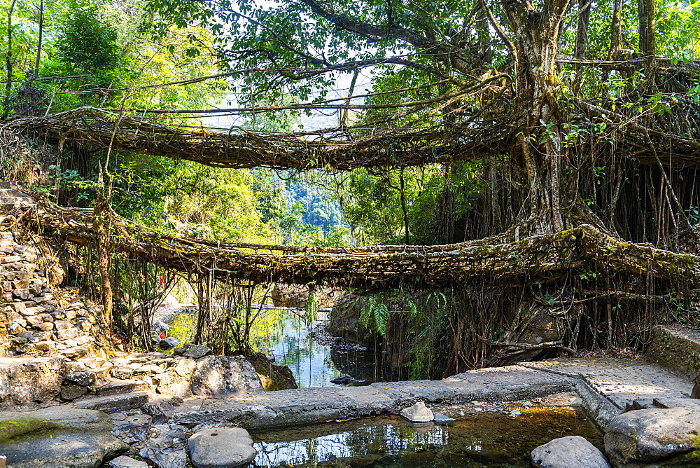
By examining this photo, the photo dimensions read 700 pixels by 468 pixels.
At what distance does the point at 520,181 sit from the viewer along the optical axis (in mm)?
6727

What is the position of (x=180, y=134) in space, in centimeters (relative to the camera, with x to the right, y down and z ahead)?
(-227, -132, 633)

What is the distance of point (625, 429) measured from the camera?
3217 millimetres

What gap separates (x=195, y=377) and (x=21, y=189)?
122 inches

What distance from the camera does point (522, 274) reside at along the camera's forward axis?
19.6 ft

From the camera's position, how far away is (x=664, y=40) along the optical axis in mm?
7527

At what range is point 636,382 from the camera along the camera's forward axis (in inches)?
179

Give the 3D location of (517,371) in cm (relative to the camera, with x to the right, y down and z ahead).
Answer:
(188, 154, 531)

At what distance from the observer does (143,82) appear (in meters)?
8.57

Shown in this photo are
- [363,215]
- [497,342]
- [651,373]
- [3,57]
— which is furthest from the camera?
[363,215]

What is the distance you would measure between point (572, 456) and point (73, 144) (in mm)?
7113

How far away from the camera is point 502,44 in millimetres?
8070

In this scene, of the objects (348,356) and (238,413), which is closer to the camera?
(238,413)

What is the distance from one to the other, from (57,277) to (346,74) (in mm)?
5868

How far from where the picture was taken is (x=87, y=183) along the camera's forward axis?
6418 millimetres

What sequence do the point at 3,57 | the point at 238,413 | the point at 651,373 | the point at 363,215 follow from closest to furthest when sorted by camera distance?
the point at 238,413
the point at 651,373
the point at 3,57
the point at 363,215

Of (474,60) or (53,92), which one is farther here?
(474,60)

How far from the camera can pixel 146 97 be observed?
8156 mm

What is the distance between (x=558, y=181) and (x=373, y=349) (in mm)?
5810

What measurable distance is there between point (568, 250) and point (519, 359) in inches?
60.3

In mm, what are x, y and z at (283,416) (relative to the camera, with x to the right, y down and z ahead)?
(-588, 1620, 4211)

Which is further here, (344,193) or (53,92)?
(344,193)

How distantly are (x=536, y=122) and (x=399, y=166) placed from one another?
6.24 feet
